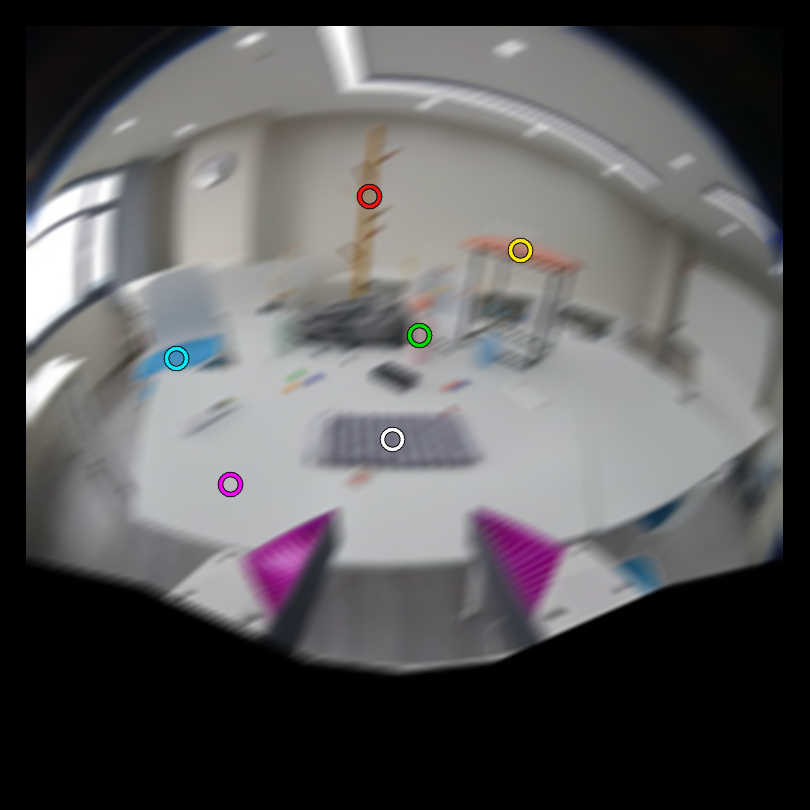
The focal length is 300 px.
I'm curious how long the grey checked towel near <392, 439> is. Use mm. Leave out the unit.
351
